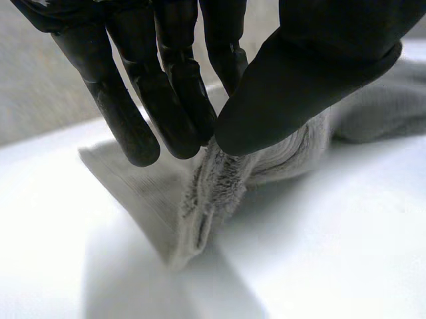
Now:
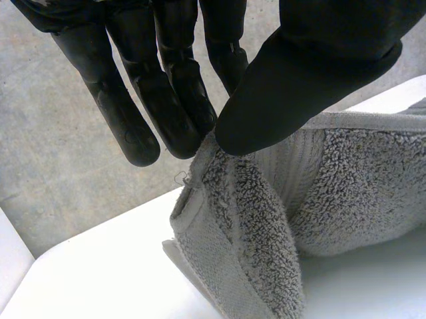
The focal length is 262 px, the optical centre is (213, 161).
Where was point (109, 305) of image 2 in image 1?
[14, 199]
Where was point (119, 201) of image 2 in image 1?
[46, 120]
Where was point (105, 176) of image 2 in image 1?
[30, 91]
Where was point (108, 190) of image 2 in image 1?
[33, 106]
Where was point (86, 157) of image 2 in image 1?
[7, 66]
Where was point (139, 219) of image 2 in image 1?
[65, 138]
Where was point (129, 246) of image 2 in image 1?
[47, 158]
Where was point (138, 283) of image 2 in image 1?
[47, 183]
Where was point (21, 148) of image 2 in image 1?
out of view
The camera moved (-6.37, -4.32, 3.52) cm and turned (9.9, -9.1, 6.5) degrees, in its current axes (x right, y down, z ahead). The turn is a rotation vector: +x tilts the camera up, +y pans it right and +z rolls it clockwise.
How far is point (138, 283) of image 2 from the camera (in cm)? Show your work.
Match in image 1: (47, 183)
Lens distortion: small
Without the rotation = (47, 183) rotated by (-9.9, 9.1, -6.5) degrees = (102, 242)
Shift in y = 242 − 283 = -41 px
Pixels from centre = 242 − 161 = 81 px
Depth = (focal length × move down − pixels from centre × move ahead) / shift = (262 × (-4.32) − 81 × 3.52) / (-41) = (-1131.84 − 285.12) / (-41) = -1416.96 / (-41) = 34.6 cm
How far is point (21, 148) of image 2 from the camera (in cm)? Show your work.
Match in image 1: out of view, so can't triangulate
Estimated depth ≈ 53.6 cm
